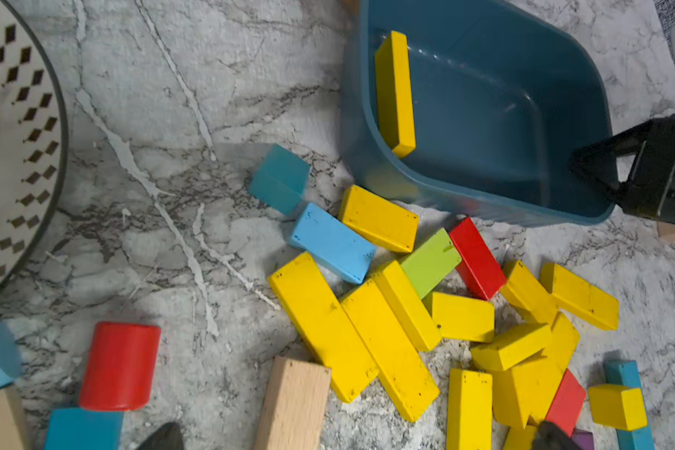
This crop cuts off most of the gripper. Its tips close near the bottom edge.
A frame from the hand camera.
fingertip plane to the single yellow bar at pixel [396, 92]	21.5 centimetres
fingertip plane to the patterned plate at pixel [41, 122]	11.6 centimetres
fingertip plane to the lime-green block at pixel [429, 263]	16.9 centimetres
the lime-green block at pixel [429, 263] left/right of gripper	right
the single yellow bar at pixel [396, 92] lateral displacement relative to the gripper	right: 3.2 centimetres
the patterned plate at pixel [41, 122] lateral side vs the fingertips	left
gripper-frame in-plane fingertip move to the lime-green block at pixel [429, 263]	right: 5.7 centimetres, down: 5.5 centimetres
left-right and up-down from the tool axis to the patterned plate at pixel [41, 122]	left: 14.8 centimetres, up: 5.1 centimetres
